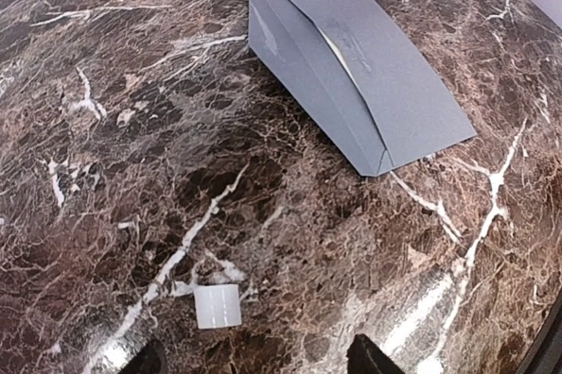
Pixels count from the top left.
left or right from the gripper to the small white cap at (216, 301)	left
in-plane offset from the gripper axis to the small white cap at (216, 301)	left by 0.021 meters, down by 0.031 meters
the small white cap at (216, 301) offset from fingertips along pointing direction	0.055 meters
